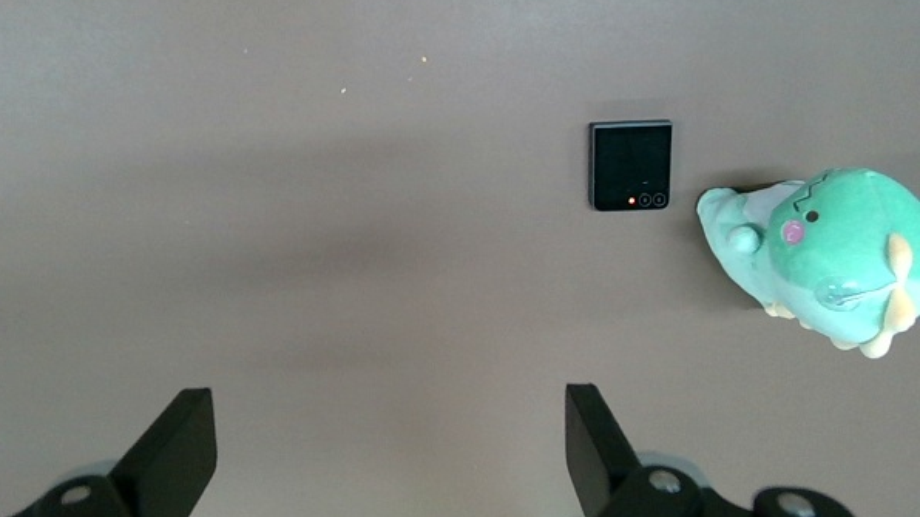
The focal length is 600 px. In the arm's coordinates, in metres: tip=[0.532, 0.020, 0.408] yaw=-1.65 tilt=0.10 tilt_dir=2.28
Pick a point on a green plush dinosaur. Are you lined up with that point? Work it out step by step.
Green plush dinosaur: pixel (828, 255)
Spot straight below the gripper: (445, 161)
Error right in the image ≈ 0.268 m
Error up in the image ≈ -0.040 m
Image right, in the arm's axes = (cos(yaw), sin(yaw)) = (cos(-1.65), sin(-1.65)) = (-0.079, -0.997)
Image up, in the arm's axes = (-sin(yaw), cos(yaw)) = (0.997, -0.079)
Move = error right × image right + error up × image up = 0.268 × (-0.079, -0.997) + (-0.040) × (0.997, -0.079) = (-0.061, -0.264) m
New position = tip + move = (0.532, 0.020) + (-0.061, -0.264) = (0.471, -0.244) m
Distance to move = √((-0.061)² + (-0.264)²) = 0.271 m
Lined up (within 0.02 m)? 0.271 ≥ 0.02, so no
